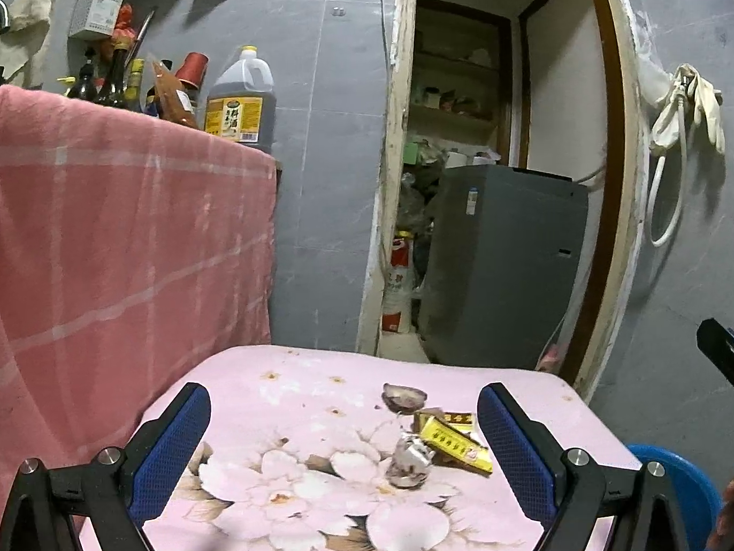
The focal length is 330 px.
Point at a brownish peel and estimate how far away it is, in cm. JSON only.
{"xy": [403, 397], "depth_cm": 29.5}
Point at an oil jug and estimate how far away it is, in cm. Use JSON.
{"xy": [240, 98], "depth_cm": 52.8}
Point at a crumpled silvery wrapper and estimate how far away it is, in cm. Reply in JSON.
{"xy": [411, 459], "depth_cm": 19.5}
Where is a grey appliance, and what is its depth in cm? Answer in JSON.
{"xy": [499, 258], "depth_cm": 104.5}
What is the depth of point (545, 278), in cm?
106.5
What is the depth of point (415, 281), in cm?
166.1
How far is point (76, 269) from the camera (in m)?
0.153
